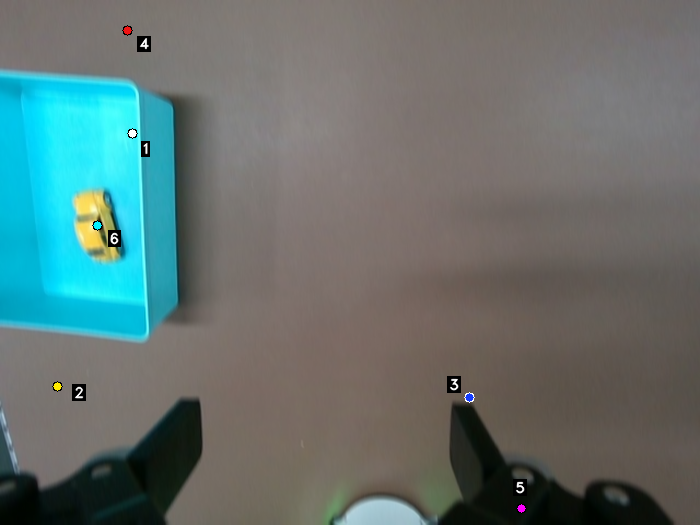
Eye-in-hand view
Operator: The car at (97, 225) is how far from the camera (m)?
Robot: 0.594
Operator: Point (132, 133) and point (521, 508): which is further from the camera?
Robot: point (132, 133)
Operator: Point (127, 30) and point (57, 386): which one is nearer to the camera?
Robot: point (127, 30)
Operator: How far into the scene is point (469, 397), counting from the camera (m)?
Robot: 0.648
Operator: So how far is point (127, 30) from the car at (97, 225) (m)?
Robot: 0.266
